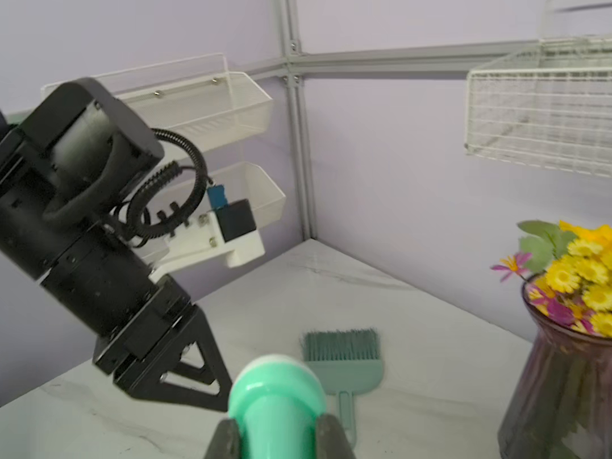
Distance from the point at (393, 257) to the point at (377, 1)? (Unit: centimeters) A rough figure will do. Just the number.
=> 44
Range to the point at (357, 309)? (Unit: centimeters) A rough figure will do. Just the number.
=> 71
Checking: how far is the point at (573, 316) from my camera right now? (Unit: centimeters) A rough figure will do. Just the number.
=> 34
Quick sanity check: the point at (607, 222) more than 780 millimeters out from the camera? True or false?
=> False.
